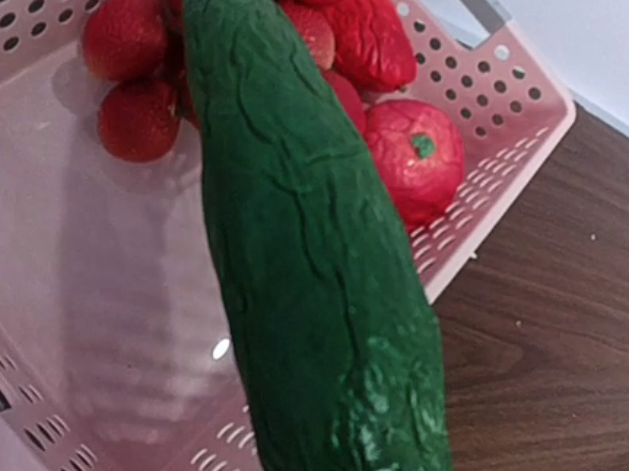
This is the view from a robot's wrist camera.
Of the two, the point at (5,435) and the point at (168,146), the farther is the point at (168,146).
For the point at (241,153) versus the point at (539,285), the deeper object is the point at (539,285).
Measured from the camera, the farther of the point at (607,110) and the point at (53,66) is the point at (607,110).
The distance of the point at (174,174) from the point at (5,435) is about 14.7 cm.
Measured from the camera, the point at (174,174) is 22.5 cm away.
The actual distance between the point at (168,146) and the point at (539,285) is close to 24.3 cm.
